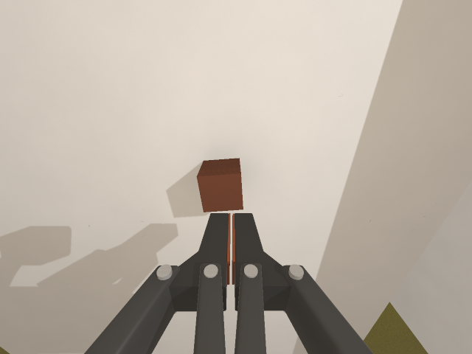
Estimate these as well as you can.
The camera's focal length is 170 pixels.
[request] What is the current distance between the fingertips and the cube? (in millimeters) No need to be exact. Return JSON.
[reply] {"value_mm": 27}
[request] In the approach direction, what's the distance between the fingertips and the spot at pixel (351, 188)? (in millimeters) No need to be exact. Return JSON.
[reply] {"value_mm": 52}
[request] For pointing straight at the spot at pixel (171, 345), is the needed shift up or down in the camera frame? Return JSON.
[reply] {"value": "down"}
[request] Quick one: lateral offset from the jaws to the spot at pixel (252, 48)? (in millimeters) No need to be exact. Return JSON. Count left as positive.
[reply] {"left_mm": -13}
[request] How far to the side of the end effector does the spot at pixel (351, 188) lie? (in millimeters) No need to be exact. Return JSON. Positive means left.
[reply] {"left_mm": -100}
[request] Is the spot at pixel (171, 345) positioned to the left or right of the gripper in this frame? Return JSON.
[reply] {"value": "left"}
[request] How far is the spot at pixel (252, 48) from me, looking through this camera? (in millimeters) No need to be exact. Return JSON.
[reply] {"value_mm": 100}
